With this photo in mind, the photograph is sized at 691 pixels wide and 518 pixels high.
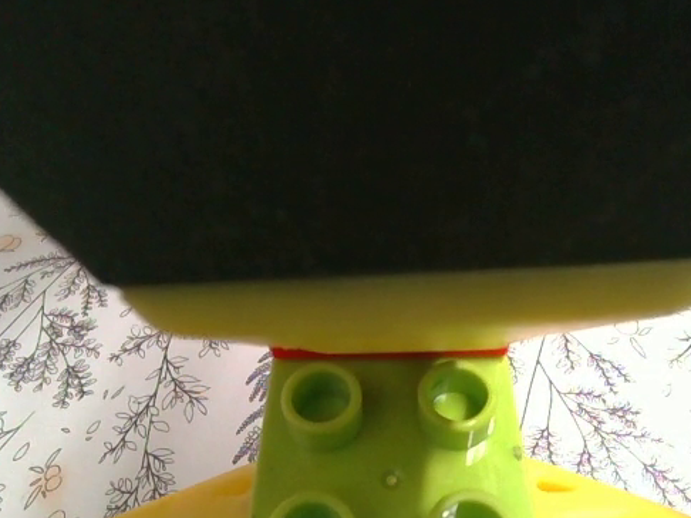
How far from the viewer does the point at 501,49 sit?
2.3 centimetres

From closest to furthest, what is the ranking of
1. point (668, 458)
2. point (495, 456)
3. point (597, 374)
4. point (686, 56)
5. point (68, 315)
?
point (686, 56), point (495, 456), point (668, 458), point (597, 374), point (68, 315)

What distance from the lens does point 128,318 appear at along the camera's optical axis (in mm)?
225

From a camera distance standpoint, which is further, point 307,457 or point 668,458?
point 668,458

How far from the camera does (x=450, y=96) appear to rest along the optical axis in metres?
0.025

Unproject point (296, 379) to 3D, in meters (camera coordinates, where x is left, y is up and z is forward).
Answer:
(0.006, -0.014, 0.066)

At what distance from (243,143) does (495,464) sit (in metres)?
0.049

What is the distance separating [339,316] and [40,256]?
0.855ft

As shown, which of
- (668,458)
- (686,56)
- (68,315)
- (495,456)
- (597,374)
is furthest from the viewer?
(68,315)

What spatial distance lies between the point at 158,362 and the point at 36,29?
0.651 ft

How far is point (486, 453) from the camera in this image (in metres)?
0.061

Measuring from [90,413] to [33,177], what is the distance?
0.634ft

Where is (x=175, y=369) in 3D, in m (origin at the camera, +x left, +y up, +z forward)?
(0.062, -0.040, 0.205)

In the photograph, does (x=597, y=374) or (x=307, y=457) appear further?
(x=597, y=374)

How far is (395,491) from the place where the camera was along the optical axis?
0.059 m

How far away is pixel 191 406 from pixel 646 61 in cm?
19.2

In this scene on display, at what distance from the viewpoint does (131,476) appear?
7.01 inches

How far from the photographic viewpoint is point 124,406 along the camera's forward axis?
0.197 metres

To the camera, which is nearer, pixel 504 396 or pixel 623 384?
pixel 504 396

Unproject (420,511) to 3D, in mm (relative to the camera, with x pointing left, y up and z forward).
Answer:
(-8, -27, 57)

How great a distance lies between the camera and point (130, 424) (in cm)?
19.1

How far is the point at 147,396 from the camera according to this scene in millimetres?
199
